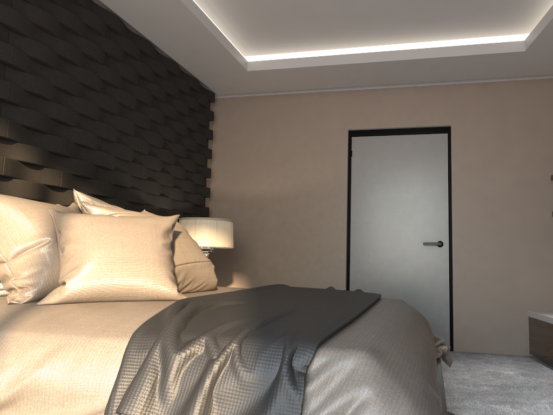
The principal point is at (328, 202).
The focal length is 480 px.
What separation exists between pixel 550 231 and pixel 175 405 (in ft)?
12.6

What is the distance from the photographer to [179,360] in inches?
49.3

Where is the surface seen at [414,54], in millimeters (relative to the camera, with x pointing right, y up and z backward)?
(730, 1261, -4038)

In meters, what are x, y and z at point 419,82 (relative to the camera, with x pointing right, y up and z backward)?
(0.89, 1.17, -4.65)

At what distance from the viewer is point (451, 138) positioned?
4516mm

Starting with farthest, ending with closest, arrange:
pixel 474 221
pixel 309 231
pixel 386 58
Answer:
1. pixel 309 231
2. pixel 474 221
3. pixel 386 58

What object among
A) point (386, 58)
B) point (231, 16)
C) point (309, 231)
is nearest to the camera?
point (231, 16)

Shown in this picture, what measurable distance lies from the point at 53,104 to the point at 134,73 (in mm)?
864

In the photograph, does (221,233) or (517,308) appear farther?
(517,308)

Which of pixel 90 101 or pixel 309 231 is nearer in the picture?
pixel 90 101

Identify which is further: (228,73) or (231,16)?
(228,73)

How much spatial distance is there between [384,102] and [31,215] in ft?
11.3

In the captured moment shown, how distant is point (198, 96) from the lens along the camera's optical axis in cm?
464

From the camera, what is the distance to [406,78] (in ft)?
14.6

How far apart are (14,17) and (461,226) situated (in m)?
3.66

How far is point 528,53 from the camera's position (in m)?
3.88

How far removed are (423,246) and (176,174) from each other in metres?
2.36

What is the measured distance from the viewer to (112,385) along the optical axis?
1.30 m

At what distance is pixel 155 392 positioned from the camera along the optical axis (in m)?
1.23

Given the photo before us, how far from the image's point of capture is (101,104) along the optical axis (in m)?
3.24

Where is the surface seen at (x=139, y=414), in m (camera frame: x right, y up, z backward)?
(-0.47, -0.53, -1.19)

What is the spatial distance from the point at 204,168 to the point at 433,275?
247 centimetres

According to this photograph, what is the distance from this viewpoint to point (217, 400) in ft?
3.96
